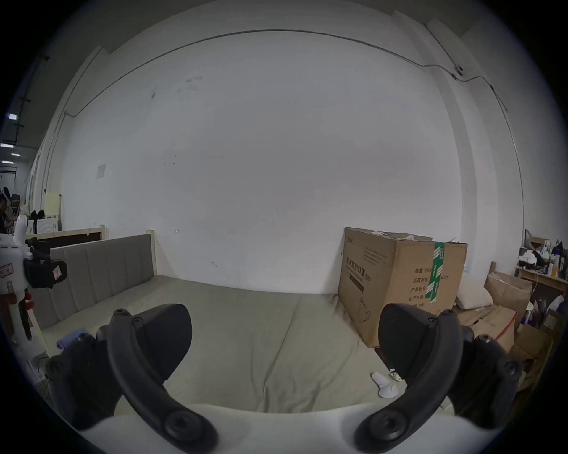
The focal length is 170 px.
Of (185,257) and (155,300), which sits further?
(185,257)

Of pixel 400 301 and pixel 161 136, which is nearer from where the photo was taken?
pixel 400 301

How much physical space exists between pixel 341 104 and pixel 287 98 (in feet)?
1.43

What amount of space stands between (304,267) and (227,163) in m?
0.94

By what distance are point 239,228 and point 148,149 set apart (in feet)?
3.94

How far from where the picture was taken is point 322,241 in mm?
1153

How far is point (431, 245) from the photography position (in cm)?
52.1

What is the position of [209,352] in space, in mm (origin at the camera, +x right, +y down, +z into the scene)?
(-292, 495, 501)

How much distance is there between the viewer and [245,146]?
1.11 m

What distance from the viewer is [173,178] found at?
1.13m

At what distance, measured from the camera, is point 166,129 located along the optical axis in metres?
1.10

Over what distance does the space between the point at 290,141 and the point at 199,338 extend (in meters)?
1.30

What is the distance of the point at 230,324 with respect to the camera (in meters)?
0.72

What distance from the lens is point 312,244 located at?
45.50 inches

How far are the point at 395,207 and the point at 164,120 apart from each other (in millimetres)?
2142

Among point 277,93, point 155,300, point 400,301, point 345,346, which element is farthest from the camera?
point 277,93

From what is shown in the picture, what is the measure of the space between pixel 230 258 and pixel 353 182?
104.3cm

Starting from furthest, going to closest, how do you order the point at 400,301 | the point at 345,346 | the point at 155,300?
the point at 155,300
the point at 345,346
the point at 400,301

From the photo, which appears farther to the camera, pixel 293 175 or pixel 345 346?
pixel 293 175

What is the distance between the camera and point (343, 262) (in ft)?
3.67

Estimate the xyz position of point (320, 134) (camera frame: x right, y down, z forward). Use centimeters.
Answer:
(26.8, -68.6, 109.9)

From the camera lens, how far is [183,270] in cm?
117.7

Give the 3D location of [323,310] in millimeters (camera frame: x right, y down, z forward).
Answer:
(240, 505, 922)
